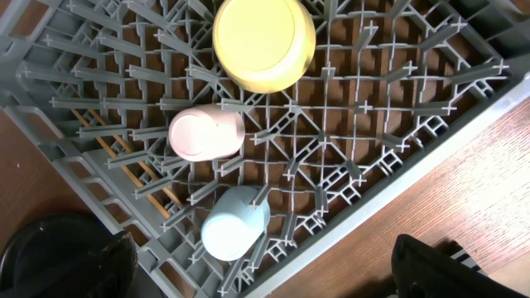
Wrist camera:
**Question:** Would the tool's pointing direction hit within 0.03 m of the pink cup? True or false?
**Answer:** false

**Question:** 0.5 m forward along the gripper axis — would that still leave it short of the pink cup? True or false?
**Answer:** false

